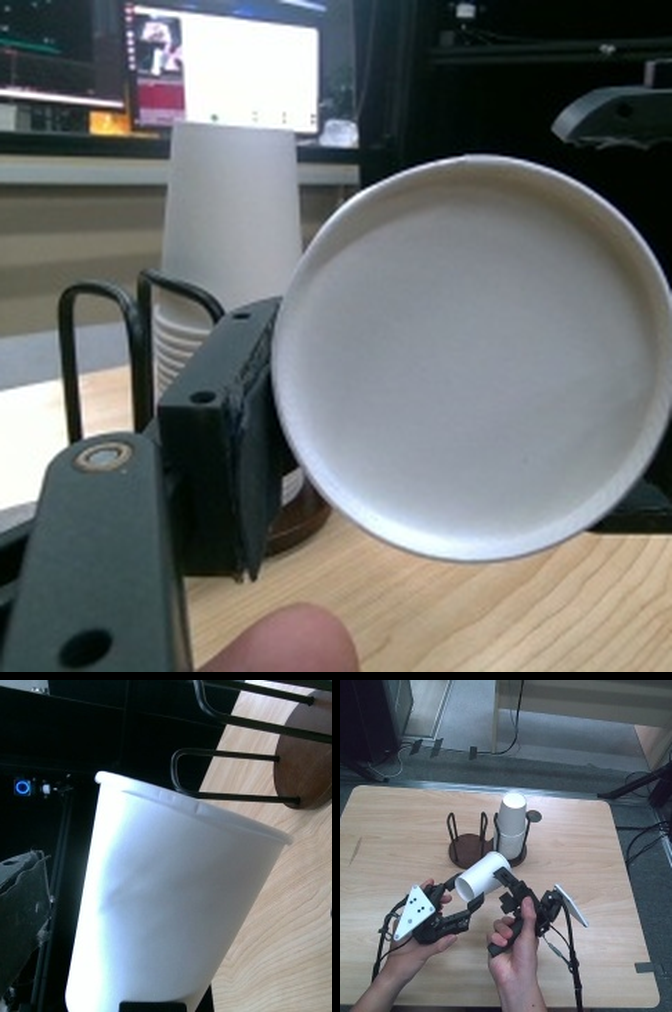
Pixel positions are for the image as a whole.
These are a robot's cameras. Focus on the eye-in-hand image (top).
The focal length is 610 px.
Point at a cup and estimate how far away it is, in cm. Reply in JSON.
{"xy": [477, 351], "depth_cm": 9.1}
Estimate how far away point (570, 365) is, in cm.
9.0
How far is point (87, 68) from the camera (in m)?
1.66
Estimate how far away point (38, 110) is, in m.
1.60
